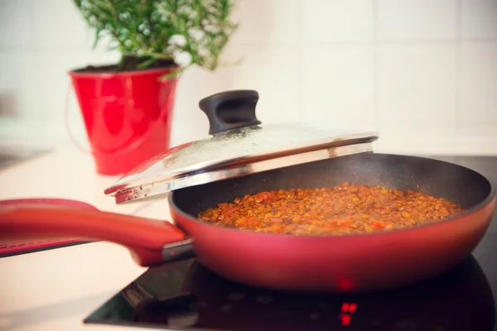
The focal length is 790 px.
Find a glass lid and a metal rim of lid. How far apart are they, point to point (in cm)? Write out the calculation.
Glass lid: at (237, 150), depth ≈ 61.9 cm
Metal rim of lid: at (240, 170), depth ≈ 61.8 cm
Offset across the image ≈ 1.6 cm
Depth offset = 61.9 - 61.8 = 0.1 cm
Straight-line distance = √(offset across the image² + depth offset²) = √(1.6² + 0.1²) = 1.6 cm
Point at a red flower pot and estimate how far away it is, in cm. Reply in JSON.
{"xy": [125, 116], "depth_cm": 87.0}
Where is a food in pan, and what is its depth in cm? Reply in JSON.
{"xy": [330, 209], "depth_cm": 70.0}
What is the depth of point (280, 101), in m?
1.001
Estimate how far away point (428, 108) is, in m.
0.957
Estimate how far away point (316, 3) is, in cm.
95.0
